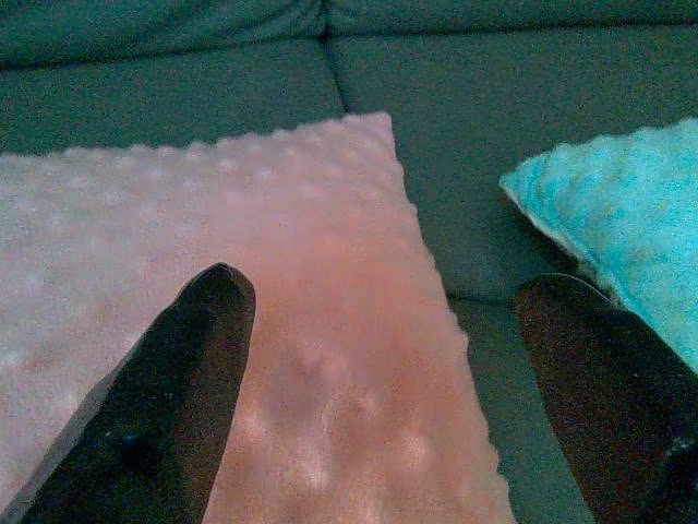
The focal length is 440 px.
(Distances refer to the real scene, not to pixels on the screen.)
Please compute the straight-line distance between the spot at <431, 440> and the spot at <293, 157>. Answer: 0.166 m.
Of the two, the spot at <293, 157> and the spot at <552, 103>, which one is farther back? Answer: The spot at <552, 103>.
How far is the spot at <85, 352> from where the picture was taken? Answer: 0.145 m.
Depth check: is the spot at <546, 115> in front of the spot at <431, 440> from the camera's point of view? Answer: No.
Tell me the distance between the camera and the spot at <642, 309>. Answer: 0.228 m.
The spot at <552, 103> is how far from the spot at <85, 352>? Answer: 0.401 m.
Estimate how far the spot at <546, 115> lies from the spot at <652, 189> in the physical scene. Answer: 0.173 m.
